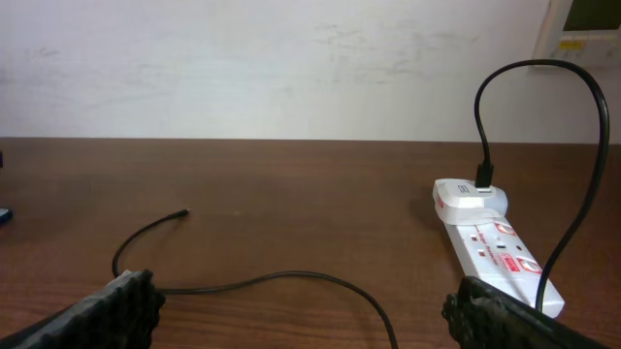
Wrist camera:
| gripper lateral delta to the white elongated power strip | Right 18.1 centimeters |
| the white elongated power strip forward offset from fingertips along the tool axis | 16.8 centimeters |
